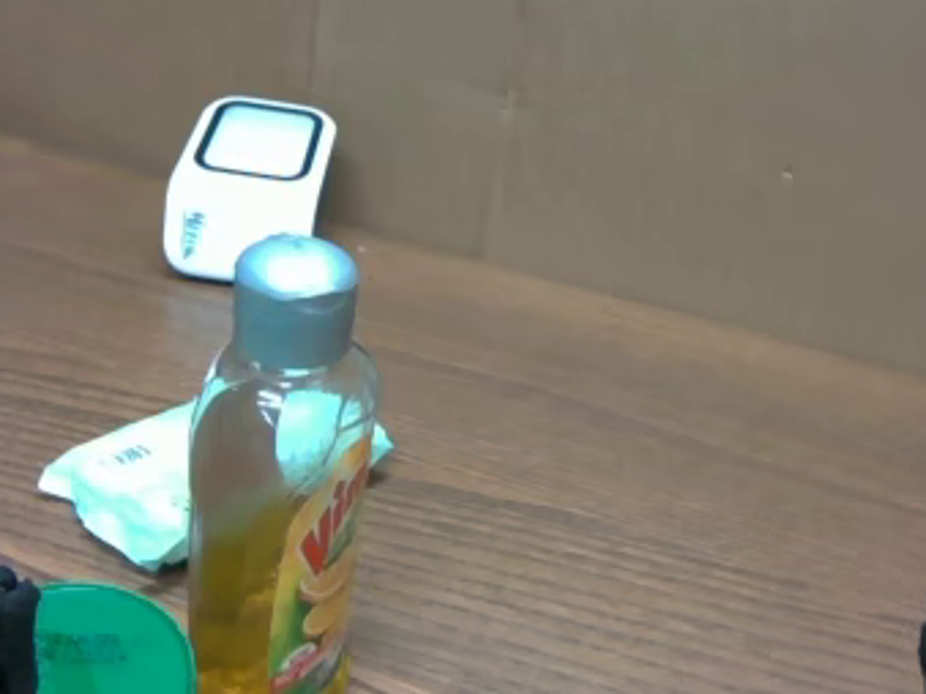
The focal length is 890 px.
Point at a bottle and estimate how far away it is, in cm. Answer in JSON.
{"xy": [285, 403], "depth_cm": 22.4}
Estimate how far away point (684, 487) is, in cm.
44.0
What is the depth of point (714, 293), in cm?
62.4
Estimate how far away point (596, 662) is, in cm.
33.1
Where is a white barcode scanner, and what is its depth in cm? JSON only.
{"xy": [255, 157], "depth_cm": 56.4}
